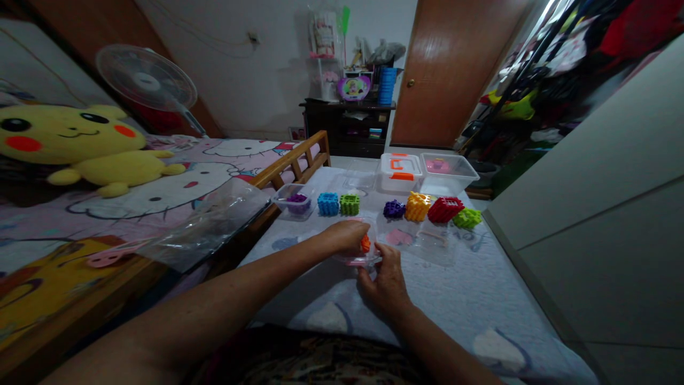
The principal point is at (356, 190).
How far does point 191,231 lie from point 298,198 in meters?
0.239

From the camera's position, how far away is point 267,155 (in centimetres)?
102.0

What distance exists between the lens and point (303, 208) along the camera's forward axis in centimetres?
45.8

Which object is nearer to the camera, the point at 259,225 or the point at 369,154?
the point at 259,225

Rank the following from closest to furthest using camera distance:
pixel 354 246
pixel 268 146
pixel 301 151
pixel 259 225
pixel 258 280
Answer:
pixel 258 280
pixel 354 246
pixel 259 225
pixel 301 151
pixel 268 146

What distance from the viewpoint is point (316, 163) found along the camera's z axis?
39.54 inches

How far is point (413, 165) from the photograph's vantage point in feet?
1.960

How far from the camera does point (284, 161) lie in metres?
0.650

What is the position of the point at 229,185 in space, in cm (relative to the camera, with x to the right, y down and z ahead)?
(-34.9, -1.8, 45.8)

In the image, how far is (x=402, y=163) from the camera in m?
0.616

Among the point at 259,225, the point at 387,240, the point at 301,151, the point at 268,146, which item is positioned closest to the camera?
the point at 387,240

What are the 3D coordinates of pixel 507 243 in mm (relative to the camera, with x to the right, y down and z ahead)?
(883, 418, 966)

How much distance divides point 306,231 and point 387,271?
25.7cm

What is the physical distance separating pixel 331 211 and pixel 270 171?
29.8cm

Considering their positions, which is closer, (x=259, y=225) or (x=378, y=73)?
(x=259, y=225)

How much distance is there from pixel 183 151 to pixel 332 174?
111.0 centimetres

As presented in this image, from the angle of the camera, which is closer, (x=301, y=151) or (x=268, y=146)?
(x=301, y=151)

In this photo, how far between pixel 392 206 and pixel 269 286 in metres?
0.358

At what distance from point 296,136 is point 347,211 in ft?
7.685

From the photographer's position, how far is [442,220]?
0.474 m

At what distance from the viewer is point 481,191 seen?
56.46 inches

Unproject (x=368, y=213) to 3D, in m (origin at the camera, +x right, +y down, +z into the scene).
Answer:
(0.037, 0.097, 0.512)

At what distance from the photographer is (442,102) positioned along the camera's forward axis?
1949 mm
